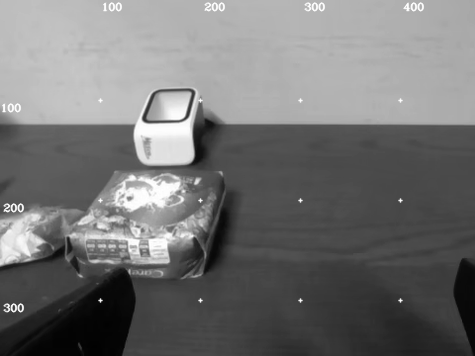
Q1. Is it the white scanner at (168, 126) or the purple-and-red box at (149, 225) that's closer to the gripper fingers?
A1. the purple-and-red box

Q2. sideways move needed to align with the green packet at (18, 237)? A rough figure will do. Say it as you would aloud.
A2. left: two hundred fifty-nine millimetres

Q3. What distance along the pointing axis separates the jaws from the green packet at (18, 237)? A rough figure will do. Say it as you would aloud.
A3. one hundred seventy-nine millimetres

